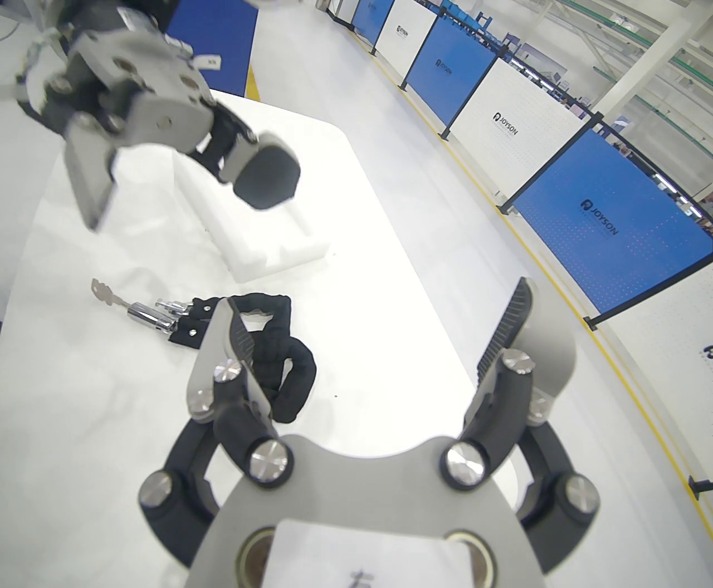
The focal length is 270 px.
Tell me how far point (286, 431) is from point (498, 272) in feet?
7.545

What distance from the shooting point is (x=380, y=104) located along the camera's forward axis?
3.376 m

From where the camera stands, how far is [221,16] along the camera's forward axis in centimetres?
113.9

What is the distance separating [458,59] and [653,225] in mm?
3012

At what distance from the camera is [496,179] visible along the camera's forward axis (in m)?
3.145

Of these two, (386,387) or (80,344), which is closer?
(80,344)

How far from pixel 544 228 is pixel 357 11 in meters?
5.321

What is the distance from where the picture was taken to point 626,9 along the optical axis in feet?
9.243

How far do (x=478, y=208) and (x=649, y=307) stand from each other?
1711 millimetres

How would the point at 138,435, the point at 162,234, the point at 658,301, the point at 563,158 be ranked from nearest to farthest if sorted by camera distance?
1. the point at 138,435
2. the point at 162,234
3. the point at 658,301
4. the point at 563,158

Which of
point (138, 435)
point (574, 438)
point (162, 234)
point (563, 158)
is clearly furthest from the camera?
point (563, 158)

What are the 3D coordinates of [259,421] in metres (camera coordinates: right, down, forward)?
(-0.028, 0.039, 0.071)

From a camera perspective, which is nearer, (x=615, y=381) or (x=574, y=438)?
(x=574, y=438)

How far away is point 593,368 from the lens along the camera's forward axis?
2.022 meters

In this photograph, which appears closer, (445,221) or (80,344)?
(80,344)

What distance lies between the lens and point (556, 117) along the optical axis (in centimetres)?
254.3

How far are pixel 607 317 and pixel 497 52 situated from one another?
3130 millimetres

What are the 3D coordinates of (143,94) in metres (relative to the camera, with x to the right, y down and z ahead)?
(-0.114, -0.095, 0.125)

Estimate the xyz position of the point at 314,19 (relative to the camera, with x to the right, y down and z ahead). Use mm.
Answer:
(-910, -4703, 4530)

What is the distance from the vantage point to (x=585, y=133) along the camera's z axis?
7.717ft

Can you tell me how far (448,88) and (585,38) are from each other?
1.983 metres

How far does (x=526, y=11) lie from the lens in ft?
12.429

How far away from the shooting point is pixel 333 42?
4.205 meters
